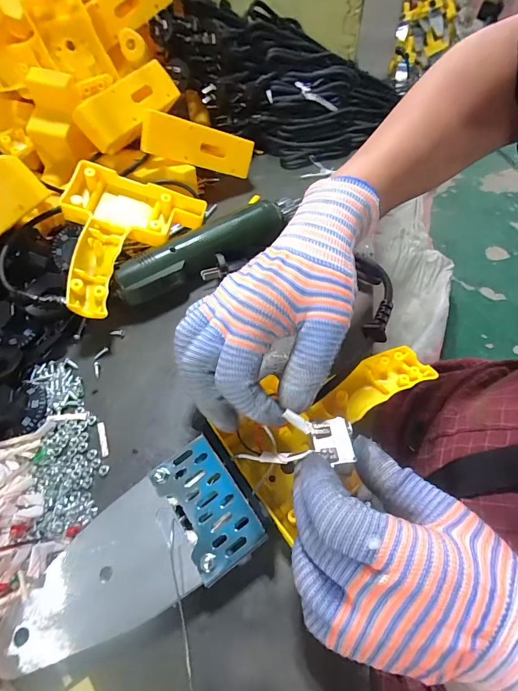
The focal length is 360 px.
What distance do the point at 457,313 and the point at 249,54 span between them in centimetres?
113.0

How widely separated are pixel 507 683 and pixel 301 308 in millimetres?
189

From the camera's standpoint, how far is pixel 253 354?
19.2 centimetres

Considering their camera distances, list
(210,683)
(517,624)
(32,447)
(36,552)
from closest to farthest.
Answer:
(517,624)
(210,683)
(36,552)
(32,447)

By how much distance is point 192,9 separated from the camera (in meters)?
0.500

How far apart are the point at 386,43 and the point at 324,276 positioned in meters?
0.623

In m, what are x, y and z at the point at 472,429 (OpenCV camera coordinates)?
(0.188, 0.074, 0.320)

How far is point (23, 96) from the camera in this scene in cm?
41.4

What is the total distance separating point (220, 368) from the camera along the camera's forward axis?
196 millimetres

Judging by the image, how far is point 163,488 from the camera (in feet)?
0.776

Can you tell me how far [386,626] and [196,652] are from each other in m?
0.115

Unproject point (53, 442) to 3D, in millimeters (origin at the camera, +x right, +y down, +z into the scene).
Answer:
(-157, 74, 278)

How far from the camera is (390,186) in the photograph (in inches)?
9.11

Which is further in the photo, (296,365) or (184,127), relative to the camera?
(184,127)

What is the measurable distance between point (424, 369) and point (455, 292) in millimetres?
1265

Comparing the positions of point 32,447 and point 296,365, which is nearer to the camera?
point 296,365

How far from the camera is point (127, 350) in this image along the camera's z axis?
33.2cm

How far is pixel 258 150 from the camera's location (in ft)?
1.714

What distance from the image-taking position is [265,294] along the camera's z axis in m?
0.195

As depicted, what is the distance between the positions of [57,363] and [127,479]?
13.2 cm

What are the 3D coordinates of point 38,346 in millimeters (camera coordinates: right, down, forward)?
(-199, 1, 328)

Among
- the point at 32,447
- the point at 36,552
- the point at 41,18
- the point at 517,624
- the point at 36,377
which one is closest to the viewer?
the point at 517,624

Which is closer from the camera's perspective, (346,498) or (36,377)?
(346,498)
